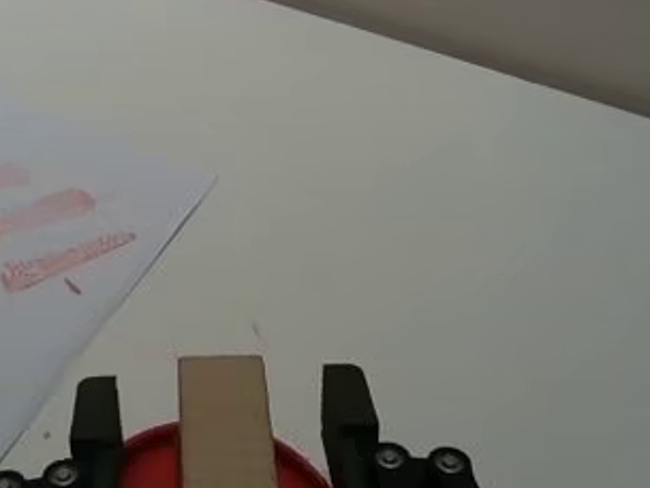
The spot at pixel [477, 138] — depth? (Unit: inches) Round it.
I'd estimate 12 inches.

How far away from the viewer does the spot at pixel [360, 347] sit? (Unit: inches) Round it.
Somewhere near 9 inches.

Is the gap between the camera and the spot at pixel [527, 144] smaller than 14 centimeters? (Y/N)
N

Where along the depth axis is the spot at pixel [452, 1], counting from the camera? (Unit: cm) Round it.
35 centimeters or so.

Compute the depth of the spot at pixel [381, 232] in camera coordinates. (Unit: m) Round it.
I'd say 0.27 meters.

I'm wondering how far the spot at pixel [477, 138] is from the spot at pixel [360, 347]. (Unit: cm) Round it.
Somewhere around 11 centimeters.

